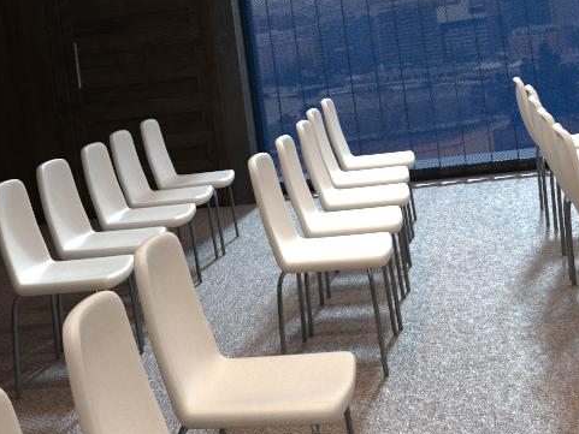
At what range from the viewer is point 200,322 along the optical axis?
3312mm

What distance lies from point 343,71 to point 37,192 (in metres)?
2.75

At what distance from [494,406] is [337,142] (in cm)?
331

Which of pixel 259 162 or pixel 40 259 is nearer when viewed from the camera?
pixel 259 162

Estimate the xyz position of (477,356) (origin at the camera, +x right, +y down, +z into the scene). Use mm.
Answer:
(765, 553, 4555)

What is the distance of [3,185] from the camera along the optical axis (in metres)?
4.79

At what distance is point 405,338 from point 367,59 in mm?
4036

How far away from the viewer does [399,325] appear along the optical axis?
5015mm

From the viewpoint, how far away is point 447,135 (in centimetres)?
853

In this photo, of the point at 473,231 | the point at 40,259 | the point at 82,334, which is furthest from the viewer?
the point at 473,231

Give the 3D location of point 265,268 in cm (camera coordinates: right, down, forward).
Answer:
(-15, 30, 647)

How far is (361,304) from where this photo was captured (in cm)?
549

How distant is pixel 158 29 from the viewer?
8.49 metres

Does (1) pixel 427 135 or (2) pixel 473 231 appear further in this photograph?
(1) pixel 427 135

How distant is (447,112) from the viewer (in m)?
8.50

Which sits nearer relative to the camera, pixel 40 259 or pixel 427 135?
pixel 40 259

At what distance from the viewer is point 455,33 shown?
27.4ft

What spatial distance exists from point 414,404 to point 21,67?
564 cm

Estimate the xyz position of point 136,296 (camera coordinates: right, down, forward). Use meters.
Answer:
(-0.74, 0.37, 5.22)

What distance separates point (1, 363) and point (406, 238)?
2270 mm

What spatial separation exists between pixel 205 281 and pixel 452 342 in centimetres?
197

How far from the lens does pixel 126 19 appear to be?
8.54 metres

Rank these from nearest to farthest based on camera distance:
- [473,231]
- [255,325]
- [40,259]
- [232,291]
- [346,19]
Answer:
[40,259] < [255,325] < [232,291] < [473,231] < [346,19]
